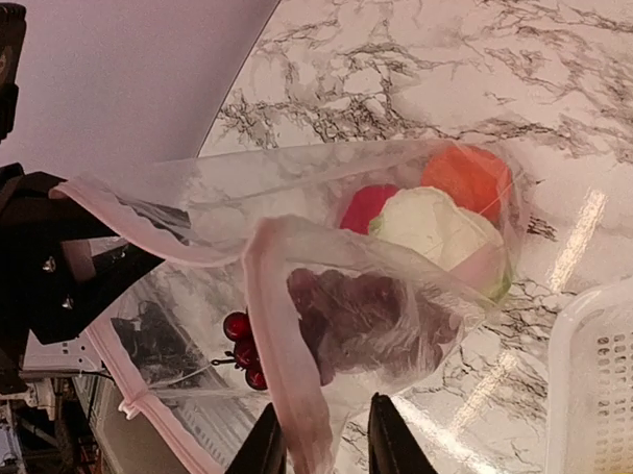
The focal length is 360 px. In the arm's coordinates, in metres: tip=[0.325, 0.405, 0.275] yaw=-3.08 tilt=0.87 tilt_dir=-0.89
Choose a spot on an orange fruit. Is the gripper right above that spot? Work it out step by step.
Orange fruit: at (467, 172)
Where the gripper would land: (480, 337)
Gap right in the picture ~ 0.009 m (measured in the arm's xy plane; from this camera angle, the point appears left of the landing spot)
Gap up in the picture ~ 0.146 m
Picture right, in the arm's axes = (cos(yaw), sin(yaw)) = (cos(-3.08), sin(-3.08)) = (-0.998, -0.062)
Picture up, in the arm's axes = (-sin(yaw), cos(yaw)) = (0.062, -0.998)
Move = gap right * picture right + gap up * picture up = 0.009 * (-0.998, -0.062) + 0.146 * (0.062, -0.998) = (0.000, -0.146) m
New position = tip + move = (0.325, 0.405) + (0.000, -0.146) = (0.325, 0.259) m
Distance to move = sqrt(0.000**2 + (-0.146)**2) = 0.146 m
Lined up (within 0.02 m)? 0.146 >= 0.02, so no
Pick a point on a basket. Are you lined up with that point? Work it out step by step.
Basket: at (604, 414)
Where the gripper would land: (480, 337)
Gap right in the picture ~ 0.120 m
Gap up in the picture ~ -0.081 m
Picture right, in the arm's axes = (cos(yaw), sin(yaw)) = (cos(-3.08), sin(-3.08)) = (-0.998, -0.062)
Picture up, in the arm's axes = (-sin(yaw), cos(yaw)) = (0.062, -0.998)
Move = gap right * picture right + gap up * picture up = 0.120 * (-0.998, -0.062) + (-0.081) * (0.062, -0.998) = (-0.125, 0.073) m
New position = tip + move = (0.325, 0.405) + (-0.125, 0.073) = (0.200, 0.478) m
Distance to move = sqrt((-0.125)**2 + 0.073**2) = 0.145 m
Lined up (within 0.02 m)? 0.145 >= 0.02, so no
